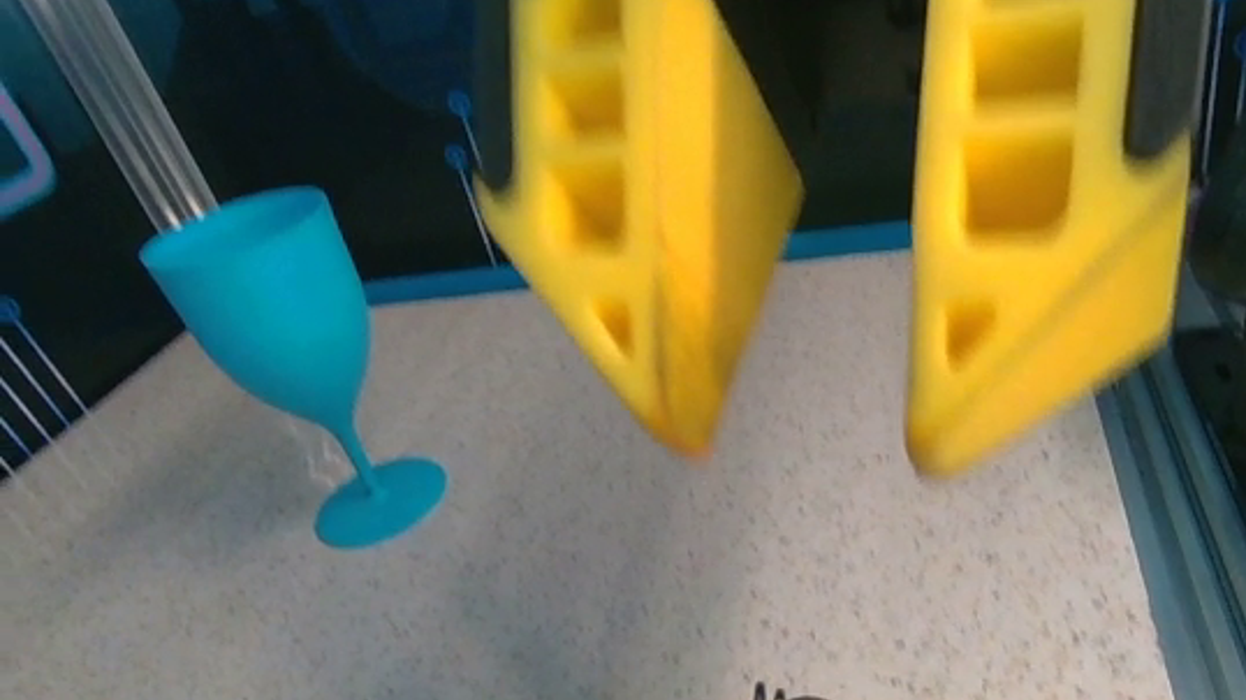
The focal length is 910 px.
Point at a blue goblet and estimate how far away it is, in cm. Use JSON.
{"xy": [260, 279], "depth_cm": 38.5}
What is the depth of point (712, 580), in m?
0.404
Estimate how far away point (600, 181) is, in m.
0.106
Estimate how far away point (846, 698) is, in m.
0.339
